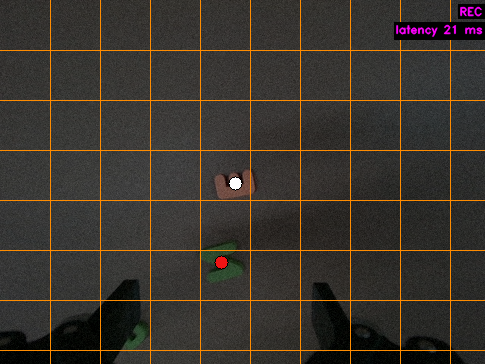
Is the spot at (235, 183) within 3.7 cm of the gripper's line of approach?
no

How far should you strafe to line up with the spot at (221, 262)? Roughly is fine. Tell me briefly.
Approximately 1 cm left.

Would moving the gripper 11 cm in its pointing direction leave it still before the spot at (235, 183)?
no

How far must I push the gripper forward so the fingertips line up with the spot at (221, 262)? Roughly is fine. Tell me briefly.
9 cm in the pointing direction.

